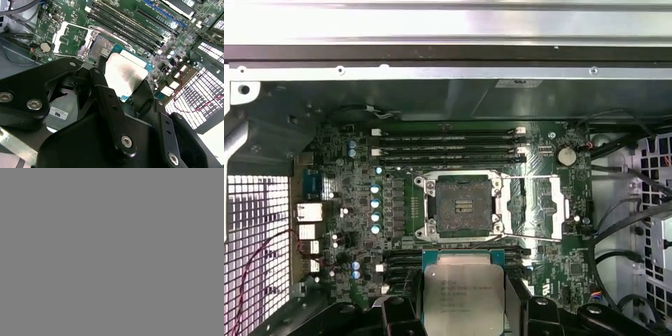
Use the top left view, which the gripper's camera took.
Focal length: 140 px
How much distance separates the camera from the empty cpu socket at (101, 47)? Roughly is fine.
11in
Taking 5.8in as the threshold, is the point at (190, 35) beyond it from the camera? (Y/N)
Y
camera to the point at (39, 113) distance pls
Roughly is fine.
2in
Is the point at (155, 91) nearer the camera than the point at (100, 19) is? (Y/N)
N
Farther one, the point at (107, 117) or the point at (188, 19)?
the point at (188, 19)
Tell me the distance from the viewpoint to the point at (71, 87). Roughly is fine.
4in
